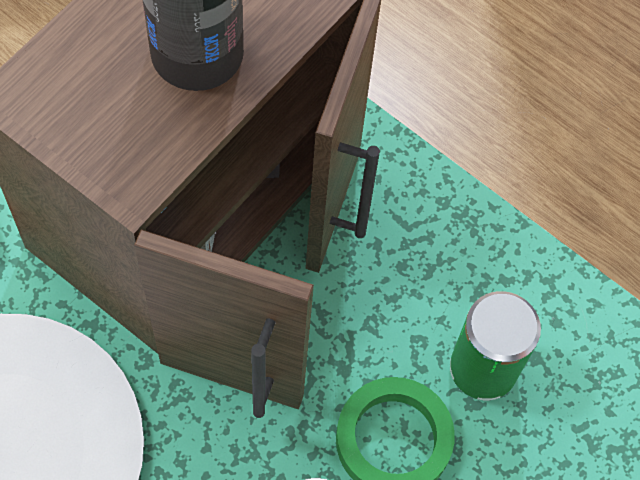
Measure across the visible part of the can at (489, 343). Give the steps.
Physical size ≈ 6.2 cm
Edge pixels: (462, 330), (526, 362)
Size in pixels = √((526 - 462)² + (362 - 330)²) = 72 px
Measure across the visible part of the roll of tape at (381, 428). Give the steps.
Physical size ≈ 10.7 cm
Edge pixels: (337, 428), (453, 428)
Size in pixels = 453 - 337 = 116 px
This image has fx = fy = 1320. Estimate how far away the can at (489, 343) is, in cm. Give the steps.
Depth = focal length · physical size / size in pixels = 1320 · 6.2 / 72 = 113.7 cm
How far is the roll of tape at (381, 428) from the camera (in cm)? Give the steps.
Depth = focal length · physical size / size in pixels = 1320 · 10.7 / 116 = 121.8 cm
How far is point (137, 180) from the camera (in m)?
1.03
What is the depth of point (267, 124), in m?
1.21
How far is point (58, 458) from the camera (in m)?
1.22
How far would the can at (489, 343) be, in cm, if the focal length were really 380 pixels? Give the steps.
Depth = focal length · physical size / size in pixels = 380 · 6.2 / 72 = 32.7 cm
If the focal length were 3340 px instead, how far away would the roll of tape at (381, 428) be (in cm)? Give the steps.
Depth = focal length · physical size / size in pixels = 3340 · 10.7 / 116 = 308.1 cm
